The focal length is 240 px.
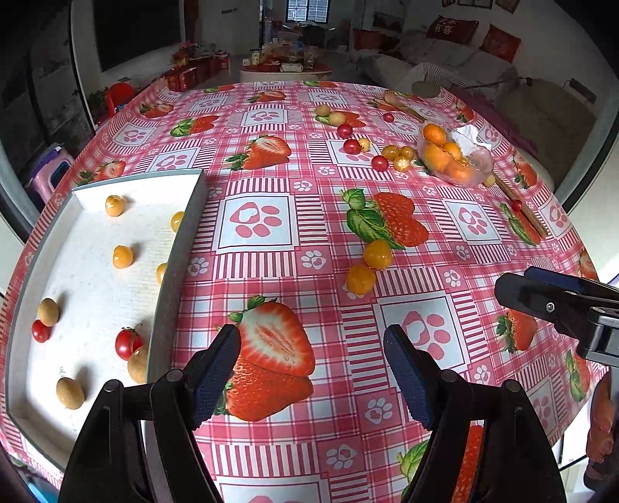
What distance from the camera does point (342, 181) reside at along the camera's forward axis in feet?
0.83

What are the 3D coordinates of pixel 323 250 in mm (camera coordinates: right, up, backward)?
(9, 12, -200)

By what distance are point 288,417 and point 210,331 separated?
80 millimetres

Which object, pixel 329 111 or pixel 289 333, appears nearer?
pixel 289 333

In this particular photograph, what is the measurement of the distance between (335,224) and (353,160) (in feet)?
0.39

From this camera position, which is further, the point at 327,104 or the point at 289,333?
the point at 327,104

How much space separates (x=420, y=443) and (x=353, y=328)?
0.10 metres

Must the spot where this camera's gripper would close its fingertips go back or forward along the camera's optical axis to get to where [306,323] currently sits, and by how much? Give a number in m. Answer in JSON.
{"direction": "forward", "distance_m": 0.035}

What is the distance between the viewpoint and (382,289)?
0.18m

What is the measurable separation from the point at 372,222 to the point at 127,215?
263mm

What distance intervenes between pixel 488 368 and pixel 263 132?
39.0 cm

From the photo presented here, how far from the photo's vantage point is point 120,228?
0.625ft

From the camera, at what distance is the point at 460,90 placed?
83.0 cm

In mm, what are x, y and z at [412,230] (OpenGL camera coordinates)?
(101, 34, -223)

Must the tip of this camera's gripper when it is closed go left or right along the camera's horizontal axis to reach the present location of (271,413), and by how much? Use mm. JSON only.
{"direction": "left", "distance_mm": 26}

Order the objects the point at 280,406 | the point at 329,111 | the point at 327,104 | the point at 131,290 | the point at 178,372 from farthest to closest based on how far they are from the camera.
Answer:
the point at 327,104 > the point at 329,111 > the point at 131,290 > the point at 280,406 > the point at 178,372

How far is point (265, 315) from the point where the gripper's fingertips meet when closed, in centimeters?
4.8

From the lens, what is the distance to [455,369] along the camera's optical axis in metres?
0.15

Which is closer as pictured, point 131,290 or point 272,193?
point 131,290

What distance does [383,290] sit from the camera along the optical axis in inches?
7.24

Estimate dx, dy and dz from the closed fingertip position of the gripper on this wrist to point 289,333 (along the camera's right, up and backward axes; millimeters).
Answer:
(-15, -13, -30)

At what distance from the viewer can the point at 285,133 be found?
1.012ft

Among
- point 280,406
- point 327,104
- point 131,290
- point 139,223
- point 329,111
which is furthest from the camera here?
point 327,104

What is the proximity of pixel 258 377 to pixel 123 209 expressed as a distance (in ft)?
0.77

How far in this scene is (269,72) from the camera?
47.64 inches

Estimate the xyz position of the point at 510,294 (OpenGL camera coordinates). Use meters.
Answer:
(0.107, -0.016, -0.095)

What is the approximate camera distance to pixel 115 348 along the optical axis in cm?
11.9
